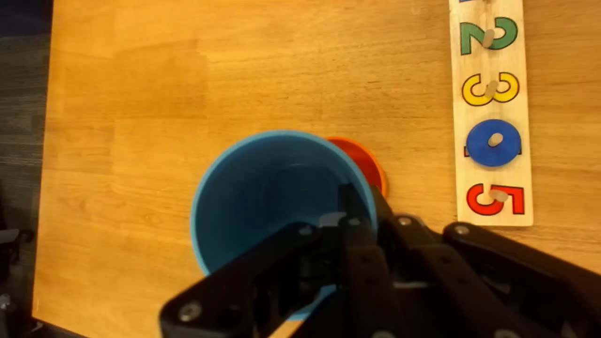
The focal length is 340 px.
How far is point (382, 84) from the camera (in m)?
0.33
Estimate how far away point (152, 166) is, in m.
0.43
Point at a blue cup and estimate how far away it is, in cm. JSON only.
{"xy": [263, 196], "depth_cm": 20.7}
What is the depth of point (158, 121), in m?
0.43
